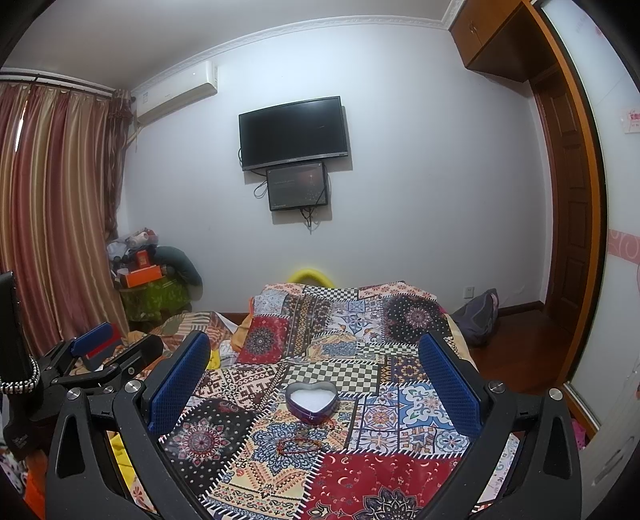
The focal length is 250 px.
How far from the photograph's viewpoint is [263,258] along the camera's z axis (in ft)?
5.824

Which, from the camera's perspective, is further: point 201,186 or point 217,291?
point 217,291

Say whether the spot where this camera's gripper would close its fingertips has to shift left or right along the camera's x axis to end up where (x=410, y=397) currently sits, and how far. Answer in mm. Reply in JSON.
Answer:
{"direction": "right", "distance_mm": 195}

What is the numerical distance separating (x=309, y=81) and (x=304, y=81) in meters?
0.038

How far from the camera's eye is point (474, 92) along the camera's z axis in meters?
1.222

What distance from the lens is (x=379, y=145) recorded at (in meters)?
1.467

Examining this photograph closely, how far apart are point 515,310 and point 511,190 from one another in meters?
1.002

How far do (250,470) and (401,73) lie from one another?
6.901ft

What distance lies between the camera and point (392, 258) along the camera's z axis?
5.378 ft

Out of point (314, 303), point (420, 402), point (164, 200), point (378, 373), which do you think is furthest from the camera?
point (164, 200)

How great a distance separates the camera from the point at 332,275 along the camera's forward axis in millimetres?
1734

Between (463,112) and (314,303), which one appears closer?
(314,303)

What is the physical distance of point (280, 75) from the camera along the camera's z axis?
56.16 inches

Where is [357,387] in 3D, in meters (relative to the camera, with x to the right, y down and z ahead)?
(0.095, 0.257, 0.467)

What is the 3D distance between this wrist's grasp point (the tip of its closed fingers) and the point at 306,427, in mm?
340

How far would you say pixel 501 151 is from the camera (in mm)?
1300

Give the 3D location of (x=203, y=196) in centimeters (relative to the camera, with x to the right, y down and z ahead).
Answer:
(-83.1, -52.9, 172.9)

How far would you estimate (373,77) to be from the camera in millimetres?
1339

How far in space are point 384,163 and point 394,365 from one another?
1358 mm

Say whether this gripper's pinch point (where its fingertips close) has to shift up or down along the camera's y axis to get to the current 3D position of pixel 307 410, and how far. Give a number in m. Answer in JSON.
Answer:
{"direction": "down", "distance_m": 0.215}

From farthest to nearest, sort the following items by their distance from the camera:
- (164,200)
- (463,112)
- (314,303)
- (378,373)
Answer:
(164,200), (463,112), (314,303), (378,373)

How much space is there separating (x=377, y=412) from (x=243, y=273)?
1584 millimetres

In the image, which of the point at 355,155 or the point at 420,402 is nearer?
the point at 420,402

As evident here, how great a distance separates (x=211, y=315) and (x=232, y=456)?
1023 mm

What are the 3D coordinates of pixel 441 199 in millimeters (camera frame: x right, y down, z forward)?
(884, -450, 1484)

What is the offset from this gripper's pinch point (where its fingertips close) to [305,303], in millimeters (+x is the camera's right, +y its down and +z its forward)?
(-24, 114, 838)

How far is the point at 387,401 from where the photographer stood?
415mm
